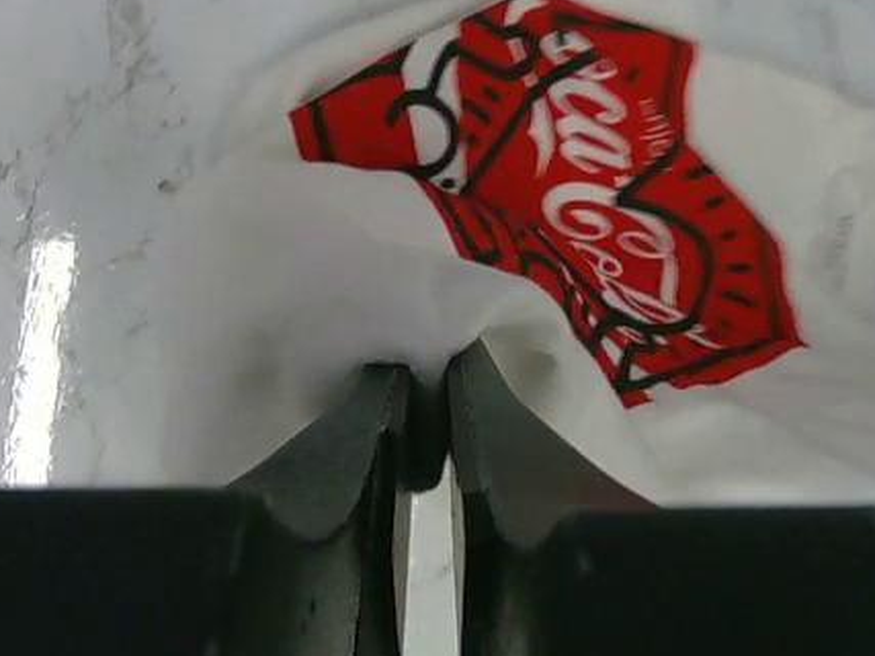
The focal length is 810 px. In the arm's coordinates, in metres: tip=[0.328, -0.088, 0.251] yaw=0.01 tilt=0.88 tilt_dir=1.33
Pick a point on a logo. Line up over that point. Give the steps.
Logo: pixel (570, 191)
Going straight down, the gripper lands at: (286, 267)
Offset right in the picture ≈ 0.151 m
Offset up in the picture ≈ 0.037 m
Picture right, in the arm's axes = (cos(yaw), sin(yaw)) = (cos(0.01), sin(0.01)) = (1.000, 0.010)
Picture up, in the arm's axes = (-sin(yaw), cos(yaw)) = (-0.010, 1.000)
Move = offset right * picture right + offset up * picture up = 0.151 * (1.000, 0.010) + 0.037 * (-0.010, 1.000) = (0.151, 0.039) m
New position = tip + move = (0.328, -0.088) + (0.151, 0.039) = (0.479, -0.049) m
Distance to move = sqrt(0.151^2 + 0.039^2) = 0.156 m
Lined up already (within 0.02 m)? 0.156 >= 0.02, so no
